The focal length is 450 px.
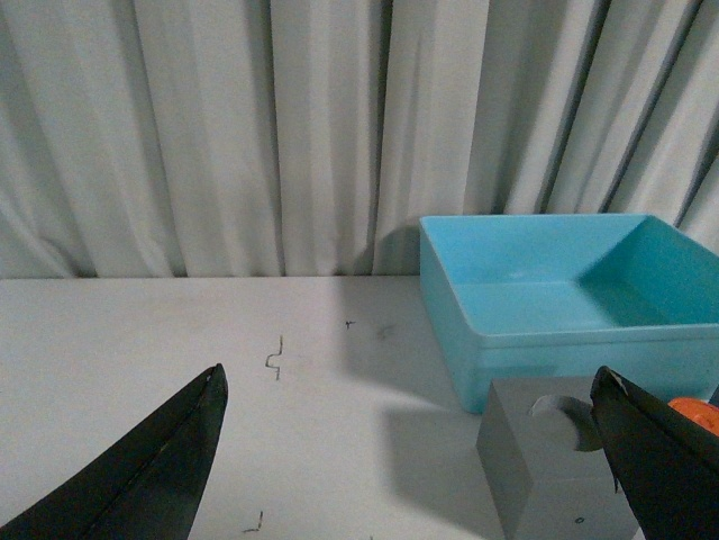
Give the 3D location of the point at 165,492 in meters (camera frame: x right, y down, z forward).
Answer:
(-0.033, 0.036, 0.075)

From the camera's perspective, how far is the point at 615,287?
0.608 meters

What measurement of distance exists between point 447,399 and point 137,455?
0.397 m

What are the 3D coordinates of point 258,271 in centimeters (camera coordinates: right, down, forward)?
(-13.8, -0.7, 62.0)

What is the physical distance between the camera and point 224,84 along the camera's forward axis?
0.474 m

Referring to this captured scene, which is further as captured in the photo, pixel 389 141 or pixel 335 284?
pixel 335 284

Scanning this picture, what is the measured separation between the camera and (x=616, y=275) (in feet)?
2.033

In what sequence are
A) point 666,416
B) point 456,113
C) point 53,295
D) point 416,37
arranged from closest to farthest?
point 666,416 → point 416,37 → point 456,113 → point 53,295

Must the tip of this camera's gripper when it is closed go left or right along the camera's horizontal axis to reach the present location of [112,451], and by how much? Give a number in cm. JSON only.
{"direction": "left", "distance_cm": 4.9}

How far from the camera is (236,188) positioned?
1.778 ft

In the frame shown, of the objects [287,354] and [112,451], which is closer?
[112,451]

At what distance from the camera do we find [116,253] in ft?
1.921

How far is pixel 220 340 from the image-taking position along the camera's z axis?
50.8cm

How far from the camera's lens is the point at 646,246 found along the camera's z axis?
58.3 cm

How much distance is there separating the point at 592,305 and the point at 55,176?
681 mm

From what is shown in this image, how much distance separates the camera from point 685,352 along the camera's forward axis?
0.385 metres

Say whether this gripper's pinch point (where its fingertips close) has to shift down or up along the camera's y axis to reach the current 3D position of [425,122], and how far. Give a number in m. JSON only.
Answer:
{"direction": "up", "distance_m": 0.192}

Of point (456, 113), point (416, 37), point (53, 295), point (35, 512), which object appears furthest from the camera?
point (53, 295)

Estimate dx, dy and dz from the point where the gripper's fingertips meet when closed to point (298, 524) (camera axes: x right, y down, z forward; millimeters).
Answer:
(-54, 162, 228)

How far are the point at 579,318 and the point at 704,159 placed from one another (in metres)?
0.262

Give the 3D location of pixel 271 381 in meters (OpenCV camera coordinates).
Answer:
(-0.089, 0.106, 0.455)

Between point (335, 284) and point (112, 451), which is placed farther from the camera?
point (335, 284)

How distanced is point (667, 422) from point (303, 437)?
0.355 meters

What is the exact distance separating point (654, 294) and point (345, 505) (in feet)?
1.557

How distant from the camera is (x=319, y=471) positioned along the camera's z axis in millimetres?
369

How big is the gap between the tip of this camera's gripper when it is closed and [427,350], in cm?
40.6

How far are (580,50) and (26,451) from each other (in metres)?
0.664
